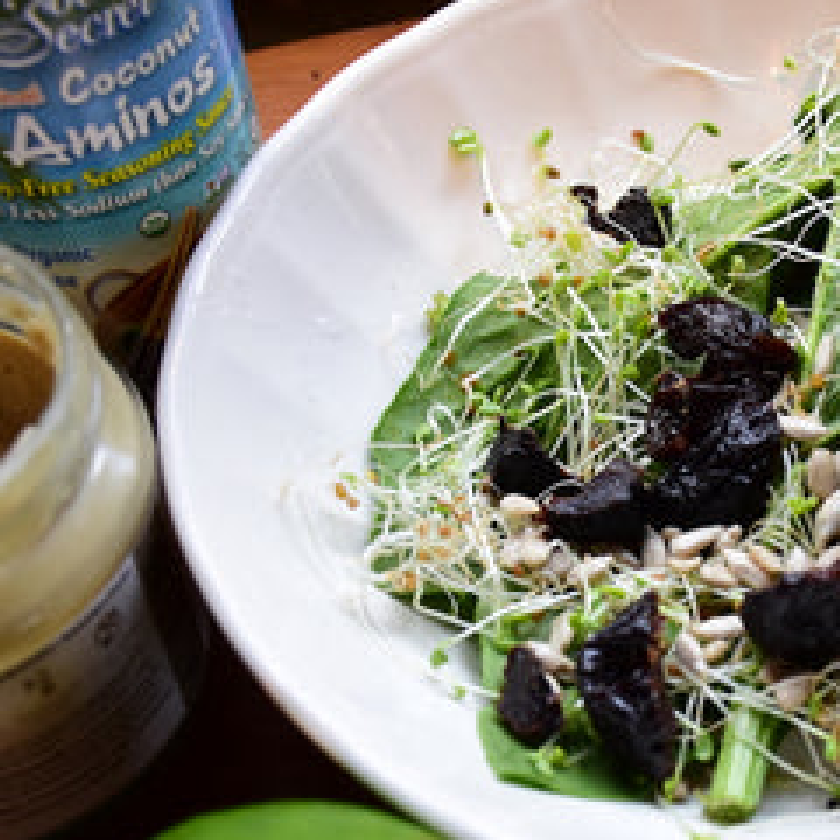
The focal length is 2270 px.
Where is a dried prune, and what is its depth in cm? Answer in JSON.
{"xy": [631, 691], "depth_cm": 34.5}
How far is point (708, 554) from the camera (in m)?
0.367
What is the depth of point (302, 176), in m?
0.382
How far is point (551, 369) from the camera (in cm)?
39.8
